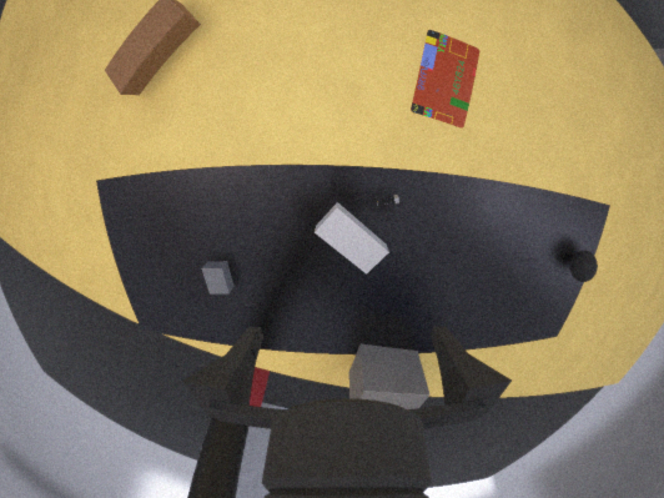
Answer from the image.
Compute the depth of the ball seen at 583,266 in camera coordinates.
230 mm

Compute the depth of the block seen at 351,239 in camera coordinates.
242 mm

Compute the depth of the card seen at 446,79 in camera coordinates.
191 mm

Compute the depth of the box seen at 150,45 in camera coordinates.
152 mm

Compute the depth of the bolt seen at 390,200 in camera coordinates.
237 mm

Compute the depth of the spot at pixel 351,157 in camera coordinates.
229 mm

Quick one: depth of the spot at pixel 561,49?
155 mm

I want to know how far the spot at pixel 240,221 is from the camera.
258 mm

